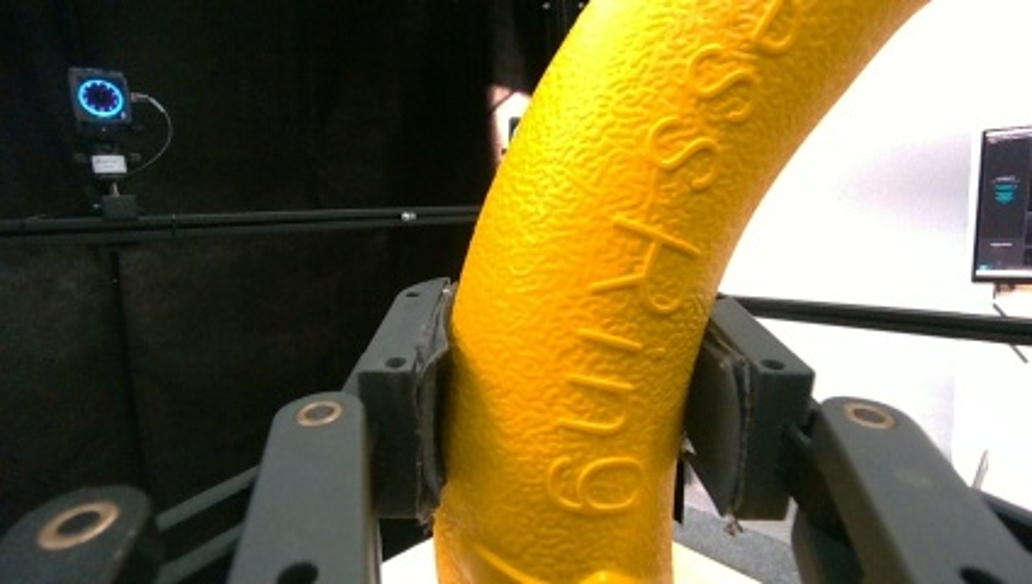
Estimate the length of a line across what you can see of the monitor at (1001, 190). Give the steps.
True size ≈ 34.6 cm
Edges: (1001, 130), (1001, 281)
Size in pixels = 281 - 130 = 151 px
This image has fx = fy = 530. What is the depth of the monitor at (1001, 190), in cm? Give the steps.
Distance = focal length * true size / size in pixels = 530 * 34.6 / 151 = 121.4 cm
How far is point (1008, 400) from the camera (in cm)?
180.5
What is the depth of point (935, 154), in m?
1.281
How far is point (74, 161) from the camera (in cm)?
82.7
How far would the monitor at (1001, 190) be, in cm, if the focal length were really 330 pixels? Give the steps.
Distance = focal length * true size / size in pixels = 330 * 34.6 / 151 = 75.6 cm
